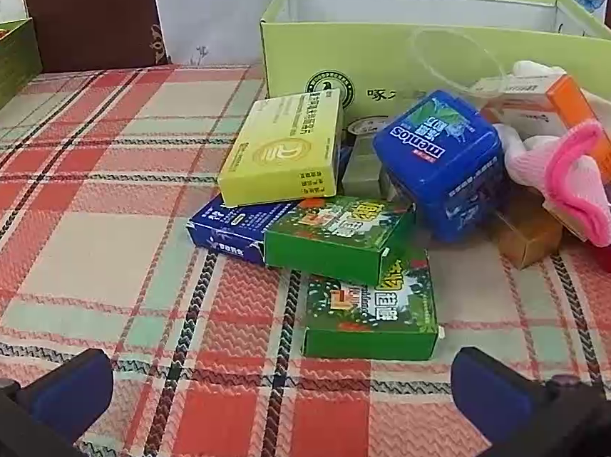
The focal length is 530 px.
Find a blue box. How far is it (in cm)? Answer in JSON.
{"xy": [440, 151], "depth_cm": 25.6}
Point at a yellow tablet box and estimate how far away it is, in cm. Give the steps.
Pixel: (282, 154)
Opposite edges: (228, 154), (337, 142)
Span in pixels = √((337 − 228)² + (154 − 142)²) = 110 px
Actual span ≈ 6.6 cm
Distance from the camera = focal length × actual span ÷ span in pixels = 530 × 6.6 ÷ 110 = 31.8 cm
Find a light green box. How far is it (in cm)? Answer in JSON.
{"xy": [342, 32], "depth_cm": 35.2}
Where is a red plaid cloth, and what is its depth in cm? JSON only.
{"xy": [48, 244], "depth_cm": 31.9}
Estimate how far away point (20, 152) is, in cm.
41.5
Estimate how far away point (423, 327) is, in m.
0.230
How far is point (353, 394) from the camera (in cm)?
22.6
